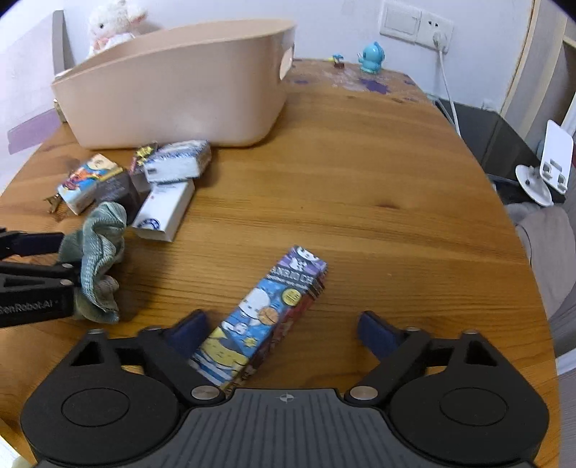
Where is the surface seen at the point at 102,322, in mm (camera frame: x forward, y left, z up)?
(142, 122, -45)

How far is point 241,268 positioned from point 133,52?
42.7 centimetres

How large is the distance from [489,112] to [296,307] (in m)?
0.76

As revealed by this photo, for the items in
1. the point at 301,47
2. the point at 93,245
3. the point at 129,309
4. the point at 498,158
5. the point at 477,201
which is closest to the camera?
the point at 93,245

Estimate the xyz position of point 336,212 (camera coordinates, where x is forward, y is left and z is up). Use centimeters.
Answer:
(21.4, -3.9, 3.3)

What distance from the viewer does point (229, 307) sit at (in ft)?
0.54

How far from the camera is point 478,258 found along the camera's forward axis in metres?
0.19

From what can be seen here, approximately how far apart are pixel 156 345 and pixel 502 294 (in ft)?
0.80

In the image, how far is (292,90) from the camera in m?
0.36

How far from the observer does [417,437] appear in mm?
40

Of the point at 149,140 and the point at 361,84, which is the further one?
the point at 361,84

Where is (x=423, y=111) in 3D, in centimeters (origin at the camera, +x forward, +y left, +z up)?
(35.2, -22.1, 23.0)

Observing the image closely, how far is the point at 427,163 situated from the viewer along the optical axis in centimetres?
26.4

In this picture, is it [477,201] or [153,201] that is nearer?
[153,201]

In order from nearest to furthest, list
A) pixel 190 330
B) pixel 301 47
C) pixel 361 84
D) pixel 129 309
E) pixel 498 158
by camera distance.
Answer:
pixel 190 330
pixel 129 309
pixel 361 84
pixel 301 47
pixel 498 158

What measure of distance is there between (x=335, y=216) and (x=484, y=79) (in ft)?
2.19

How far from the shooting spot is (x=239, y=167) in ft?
0.80

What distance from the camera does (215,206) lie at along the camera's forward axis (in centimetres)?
21.6

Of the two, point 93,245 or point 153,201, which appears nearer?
point 93,245

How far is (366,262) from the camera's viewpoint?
0.613ft

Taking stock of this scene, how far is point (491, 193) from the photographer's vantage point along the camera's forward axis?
244mm

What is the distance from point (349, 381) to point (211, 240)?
0.14 m

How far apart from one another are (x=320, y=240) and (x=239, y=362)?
11.1 centimetres
